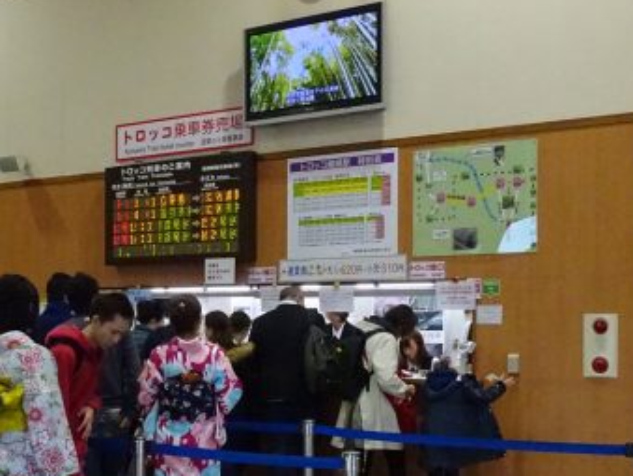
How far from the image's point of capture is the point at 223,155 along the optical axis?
7449 millimetres

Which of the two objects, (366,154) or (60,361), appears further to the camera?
(366,154)

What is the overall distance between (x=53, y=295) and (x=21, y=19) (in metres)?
4.85

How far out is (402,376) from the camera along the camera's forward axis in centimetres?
639

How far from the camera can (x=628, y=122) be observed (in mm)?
6258

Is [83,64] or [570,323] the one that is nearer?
[570,323]

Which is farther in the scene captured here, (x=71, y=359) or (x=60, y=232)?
(x=60, y=232)

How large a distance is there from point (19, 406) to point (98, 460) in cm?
191

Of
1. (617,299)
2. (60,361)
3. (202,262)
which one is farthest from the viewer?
(202,262)

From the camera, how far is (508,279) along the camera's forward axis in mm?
6523

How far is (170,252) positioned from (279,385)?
1706 millimetres

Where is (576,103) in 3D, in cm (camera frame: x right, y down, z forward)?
(170, -87, 642)

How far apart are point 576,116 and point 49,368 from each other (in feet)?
13.6

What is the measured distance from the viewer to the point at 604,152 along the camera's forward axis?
6.31 meters

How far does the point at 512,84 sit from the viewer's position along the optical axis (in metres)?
6.64

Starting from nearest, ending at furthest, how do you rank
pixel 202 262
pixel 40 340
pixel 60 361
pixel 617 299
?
1. pixel 60 361
2. pixel 40 340
3. pixel 617 299
4. pixel 202 262

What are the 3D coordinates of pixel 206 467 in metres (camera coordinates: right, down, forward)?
(-0.58, 1.21, 4.68)

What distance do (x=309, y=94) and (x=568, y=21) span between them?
73.9 inches

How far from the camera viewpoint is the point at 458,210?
6699 mm

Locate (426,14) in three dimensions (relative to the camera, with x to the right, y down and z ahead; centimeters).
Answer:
(78, -161, 696)

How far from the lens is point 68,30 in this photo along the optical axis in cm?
869

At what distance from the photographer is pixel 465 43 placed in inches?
268

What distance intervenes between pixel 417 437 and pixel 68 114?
5199mm
